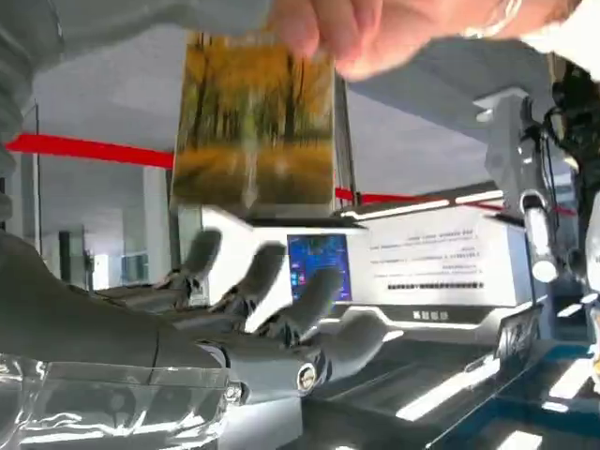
**Distance of the spot at (595, 240) relative to the spot at (576, 207)?
Options: 0.02 m | 0.09 m | 0.05 m | 0.16 m**
0.16 m

**whether the spot at (595, 240) is farther from the viewer than the spot at (526, 177)
Options: Yes | No**
No

**Range to the spot at (566, 223)?
Options: 1.53 m | 3.02 m**
1.53 m

**Estimate the distance that separates the spot at (566, 223) and the spot at (526, 177).
Options: 0.23 m | 0.67 m | 0.40 m**
0.23 m

**The spot at (567, 123) is how far from the camera?
Options: 1.54 m | 2.20 m**
1.54 m

**Depth to the spot at (597, 276), please.
Options: 2.22 m | 0.52 m | 1.37 m | 0.84 m**
1.37 m

